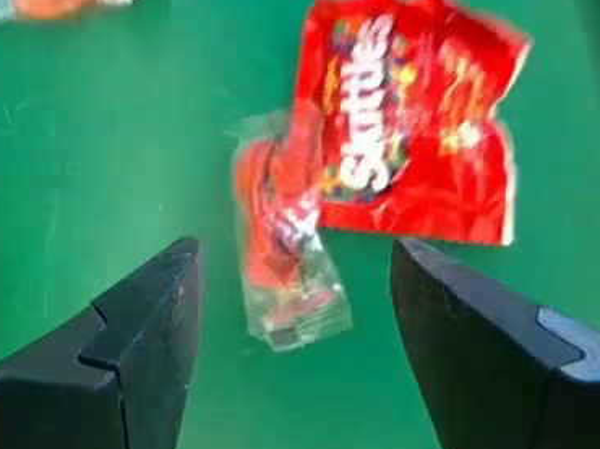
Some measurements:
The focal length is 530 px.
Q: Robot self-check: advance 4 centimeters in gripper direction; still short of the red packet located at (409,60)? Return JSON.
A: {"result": true}
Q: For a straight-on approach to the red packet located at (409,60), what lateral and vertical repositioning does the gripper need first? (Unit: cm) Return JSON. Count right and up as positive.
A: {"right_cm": 3.6, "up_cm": 3.3}
